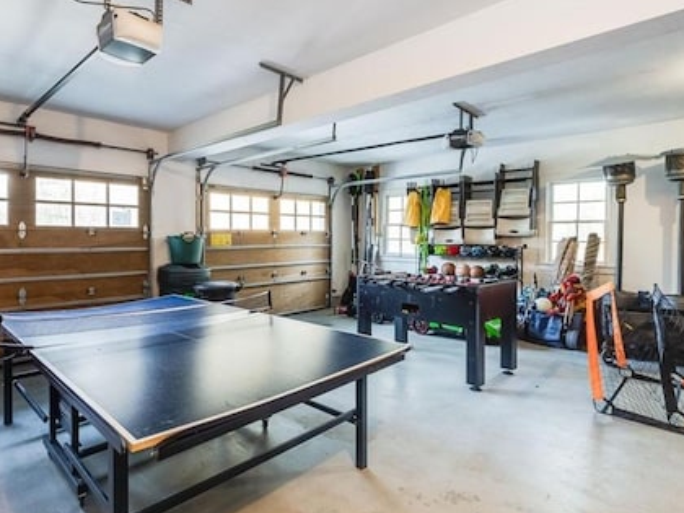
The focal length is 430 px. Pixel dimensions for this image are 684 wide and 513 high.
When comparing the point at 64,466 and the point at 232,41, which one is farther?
the point at 232,41

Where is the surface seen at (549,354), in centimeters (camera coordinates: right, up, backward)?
(238, -113, -531)

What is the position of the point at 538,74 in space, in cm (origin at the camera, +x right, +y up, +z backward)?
(161, 153, -368)

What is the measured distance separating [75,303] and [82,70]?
2592 millimetres

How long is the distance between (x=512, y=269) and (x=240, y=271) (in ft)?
13.2

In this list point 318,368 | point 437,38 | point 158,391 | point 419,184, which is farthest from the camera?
point 419,184

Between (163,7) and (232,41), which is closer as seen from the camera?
(163,7)

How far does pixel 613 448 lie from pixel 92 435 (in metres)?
3.47

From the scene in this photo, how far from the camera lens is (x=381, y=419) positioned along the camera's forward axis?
3318 mm

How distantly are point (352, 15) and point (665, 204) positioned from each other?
497 cm

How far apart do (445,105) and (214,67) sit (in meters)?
2.36

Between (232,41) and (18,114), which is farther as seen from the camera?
(18,114)

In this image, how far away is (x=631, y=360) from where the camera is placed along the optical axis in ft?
16.9

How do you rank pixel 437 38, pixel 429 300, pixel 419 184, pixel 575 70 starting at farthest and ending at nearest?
pixel 419 184, pixel 429 300, pixel 575 70, pixel 437 38

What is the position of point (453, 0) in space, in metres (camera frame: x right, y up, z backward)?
(0.62, 1.46, -2.45)

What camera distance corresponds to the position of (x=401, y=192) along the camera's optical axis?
25.7ft

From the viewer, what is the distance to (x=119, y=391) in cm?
167

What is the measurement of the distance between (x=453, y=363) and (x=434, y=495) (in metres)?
2.47

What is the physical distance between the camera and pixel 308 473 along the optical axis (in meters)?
2.52

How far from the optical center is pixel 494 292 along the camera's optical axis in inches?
169

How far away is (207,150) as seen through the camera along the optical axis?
4.83 meters

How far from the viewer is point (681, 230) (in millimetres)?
5253

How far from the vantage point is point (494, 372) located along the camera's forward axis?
15.0 ft
